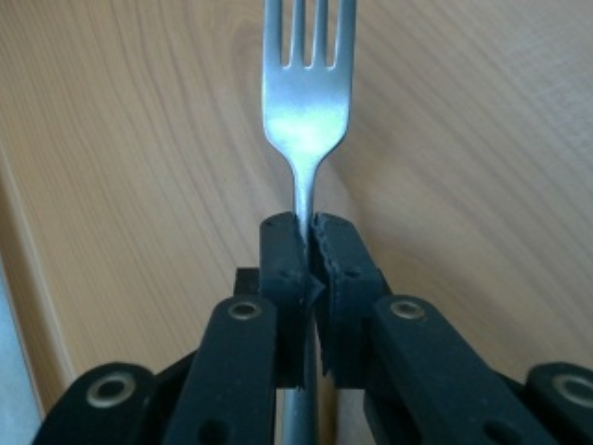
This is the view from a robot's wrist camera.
* **farther from viewpoint the spot at (332, 190) vs the spot at (202, 154):** the spot at (202, 154)
* **the spot at (12, 23) observed depth:** 8.2 inches
* **the spot at (430, 47) depth (from camera):** 5.0 inches
* **the spot at (467, 273) depth (from camera):** 4.5 inches
* **depth margin the spot at (71, 62) over the spot at (332, 204):** 2.2 inches
